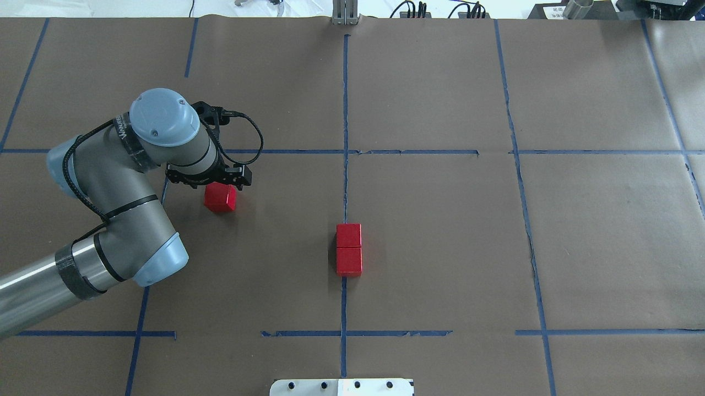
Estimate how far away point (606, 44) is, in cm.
102.3
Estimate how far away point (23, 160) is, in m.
0.881
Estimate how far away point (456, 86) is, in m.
0.971
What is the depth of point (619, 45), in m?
1.015
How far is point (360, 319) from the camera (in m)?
0.763
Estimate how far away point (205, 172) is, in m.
0.647
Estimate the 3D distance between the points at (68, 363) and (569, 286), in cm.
99.7
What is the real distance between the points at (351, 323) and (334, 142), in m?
0.406
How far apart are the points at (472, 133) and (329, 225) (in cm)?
40.8
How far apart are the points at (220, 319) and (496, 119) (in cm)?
76.7
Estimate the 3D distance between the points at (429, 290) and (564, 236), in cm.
31.8
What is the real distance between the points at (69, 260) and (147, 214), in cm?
10.6
